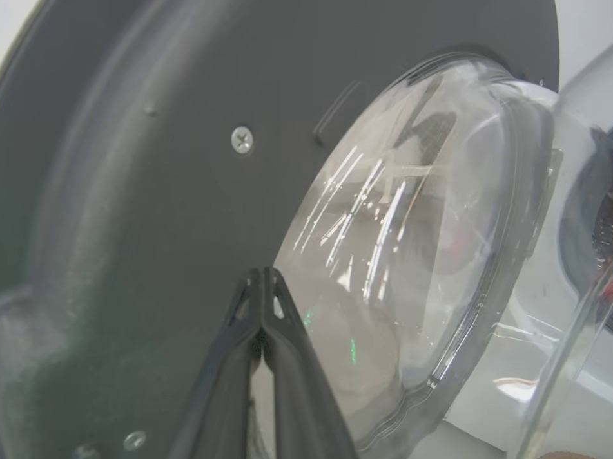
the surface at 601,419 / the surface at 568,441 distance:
68 mm.
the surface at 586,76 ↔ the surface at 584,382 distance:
375 mm.
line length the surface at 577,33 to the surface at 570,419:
478 mm.
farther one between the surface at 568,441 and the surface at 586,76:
The surface at 568,441.
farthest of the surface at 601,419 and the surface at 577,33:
The surface at 601,419.
